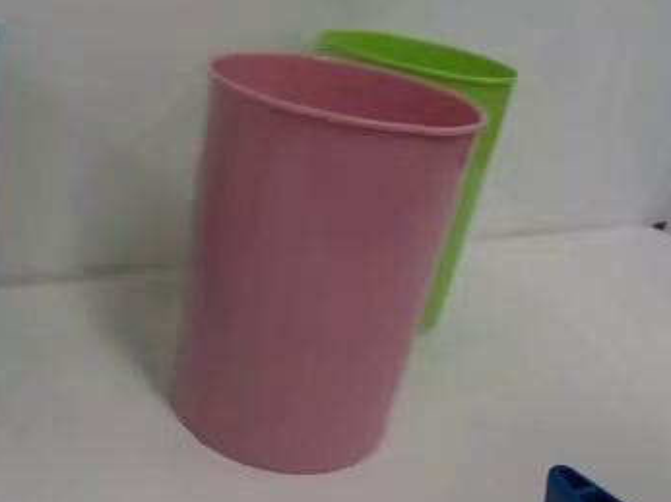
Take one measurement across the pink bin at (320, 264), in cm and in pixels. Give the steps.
Actual size ≈ 27.1 cm
Opposite edges: (306, 473), (352, 59)
Size in the image = √((352 − 306)² + (473 − 59)²) = 417 px
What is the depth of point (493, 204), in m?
0.855
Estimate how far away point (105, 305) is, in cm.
61.8
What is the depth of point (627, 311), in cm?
77.2
